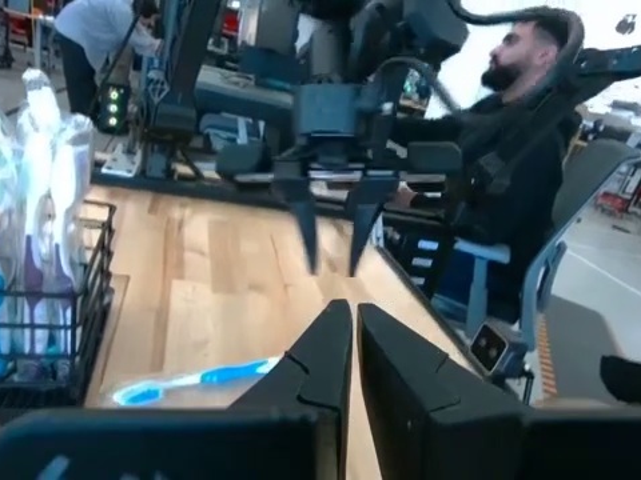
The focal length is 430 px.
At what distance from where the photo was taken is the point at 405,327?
0.089 metres

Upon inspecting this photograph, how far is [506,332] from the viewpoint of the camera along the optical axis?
43.7 centimetres

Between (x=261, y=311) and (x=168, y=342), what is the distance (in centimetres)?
10.8

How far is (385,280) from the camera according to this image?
0.604 m

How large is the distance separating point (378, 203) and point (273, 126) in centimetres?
81.9

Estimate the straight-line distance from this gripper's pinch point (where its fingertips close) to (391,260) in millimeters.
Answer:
570

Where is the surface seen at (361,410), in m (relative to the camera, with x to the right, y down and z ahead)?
(0.034, 0.143, 0.362)

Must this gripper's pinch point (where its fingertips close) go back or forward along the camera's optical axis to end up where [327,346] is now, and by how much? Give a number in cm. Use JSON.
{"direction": "back", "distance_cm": 3.1}

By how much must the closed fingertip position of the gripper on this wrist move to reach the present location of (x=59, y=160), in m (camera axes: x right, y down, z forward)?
(-0.133, -0.058, 0.093)

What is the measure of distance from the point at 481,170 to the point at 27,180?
78.7cm

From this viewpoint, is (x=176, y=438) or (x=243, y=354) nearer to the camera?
(x=176, y=438)

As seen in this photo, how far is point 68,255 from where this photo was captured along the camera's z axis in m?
0.238

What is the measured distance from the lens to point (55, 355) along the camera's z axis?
275 mm

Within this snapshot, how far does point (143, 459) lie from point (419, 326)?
0.502 meters

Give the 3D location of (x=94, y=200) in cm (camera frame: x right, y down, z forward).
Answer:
(-30.0, -5.2, 56.7)

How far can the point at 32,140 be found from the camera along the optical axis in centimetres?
20.0

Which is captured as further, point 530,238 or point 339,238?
point 530,238

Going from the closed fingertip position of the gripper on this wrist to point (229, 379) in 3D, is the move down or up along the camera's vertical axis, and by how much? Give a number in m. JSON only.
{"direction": "down", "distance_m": 0.095}

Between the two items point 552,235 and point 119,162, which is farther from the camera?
point 552,235

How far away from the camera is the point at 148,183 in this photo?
667 millimetres

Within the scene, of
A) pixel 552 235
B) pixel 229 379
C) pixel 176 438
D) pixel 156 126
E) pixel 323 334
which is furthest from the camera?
pixel 552 235

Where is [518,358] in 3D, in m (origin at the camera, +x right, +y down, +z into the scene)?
(0.197, 0.117, 0.429)

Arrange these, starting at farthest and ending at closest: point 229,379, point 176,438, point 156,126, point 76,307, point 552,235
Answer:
point 552,235 > point 156,126 > point 229,379 > point 76,307 > point 176,438

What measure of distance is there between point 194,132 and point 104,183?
0.516 feet

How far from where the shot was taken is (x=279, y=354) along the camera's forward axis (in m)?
0.401

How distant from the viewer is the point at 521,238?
102.5 centimetres

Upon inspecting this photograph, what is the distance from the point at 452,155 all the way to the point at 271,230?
1.262 feet
